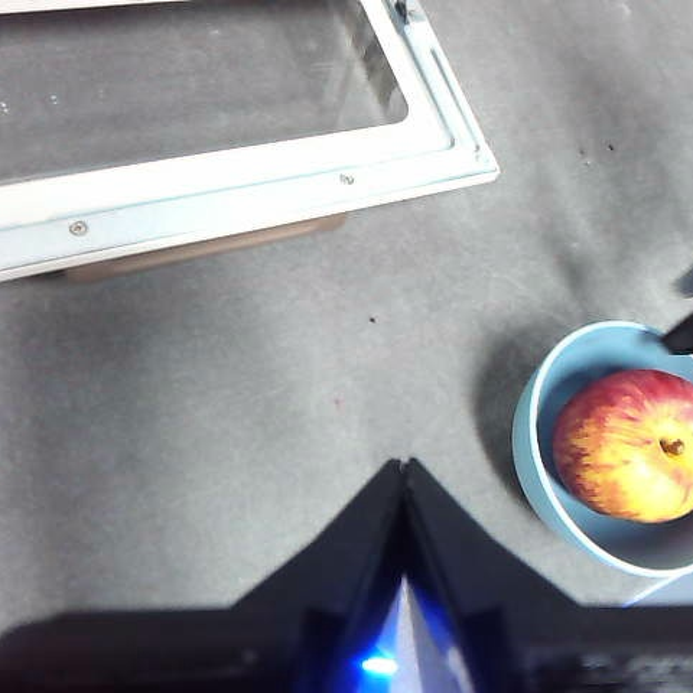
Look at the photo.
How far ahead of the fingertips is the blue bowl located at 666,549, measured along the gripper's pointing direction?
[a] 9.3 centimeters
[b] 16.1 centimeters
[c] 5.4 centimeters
b
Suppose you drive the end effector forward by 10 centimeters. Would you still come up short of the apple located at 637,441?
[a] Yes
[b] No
a
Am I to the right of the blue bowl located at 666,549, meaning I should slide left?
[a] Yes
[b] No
b
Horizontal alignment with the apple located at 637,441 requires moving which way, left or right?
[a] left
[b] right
b
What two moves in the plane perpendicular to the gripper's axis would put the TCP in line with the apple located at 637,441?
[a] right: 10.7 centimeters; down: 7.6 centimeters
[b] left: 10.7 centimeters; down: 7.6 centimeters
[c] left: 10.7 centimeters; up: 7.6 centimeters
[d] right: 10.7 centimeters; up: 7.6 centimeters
a
